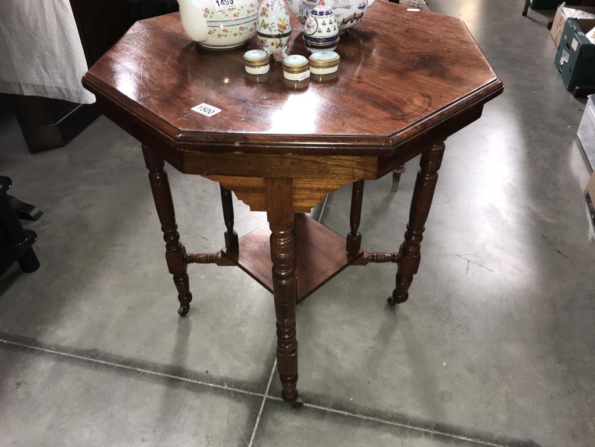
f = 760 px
How long does the wooden plank measure from end to end? Use a full sentence. The longest visible dimension of the wooden plank is 0.34 meters.
0.023 meters: is the dark wood furniture leg at (283, 281) wider than that? yes
Distance of the dark wood furniture leg at (283, 281) from the lens? Use a full sentence. In this image, the depth of the dark wood furniture leg at (283, 281) is roughly 1.46 meters.
Estimate the camera's range to the wooden plank. Use a full sentence. The wooden plank appears at a camera distance of 1.92 meters.
Judging from the image, how far is the dark wood furniture leg at (283, 281) from the wooden plank at (308, 252)? Use a full sentence. From the dark wood furniture leg at (283, 281) to the wooden plank at (308, 252) it is 0.46 meters.
